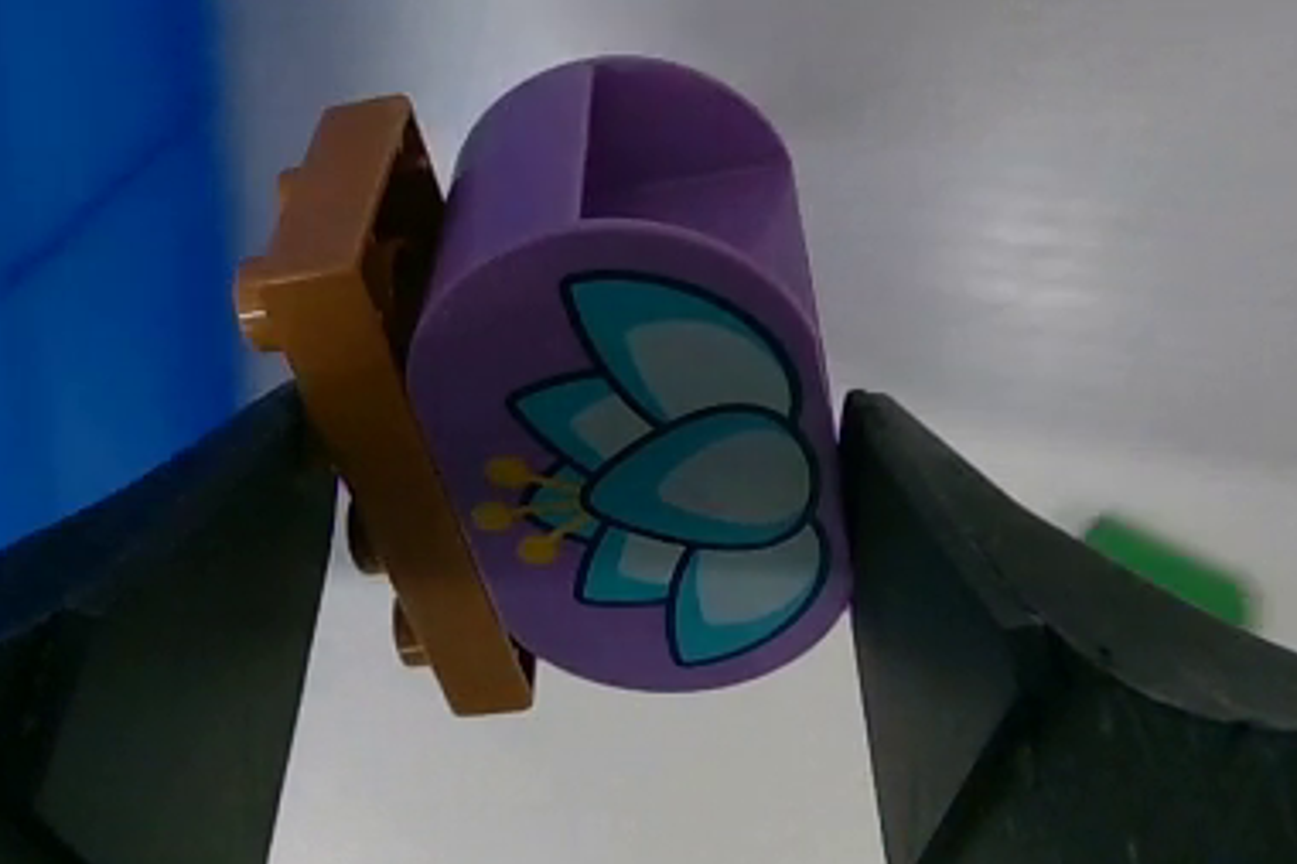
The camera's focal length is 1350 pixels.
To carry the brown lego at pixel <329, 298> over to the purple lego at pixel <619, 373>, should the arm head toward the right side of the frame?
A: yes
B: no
A
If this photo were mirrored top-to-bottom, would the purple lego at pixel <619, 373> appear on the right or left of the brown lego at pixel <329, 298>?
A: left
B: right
B
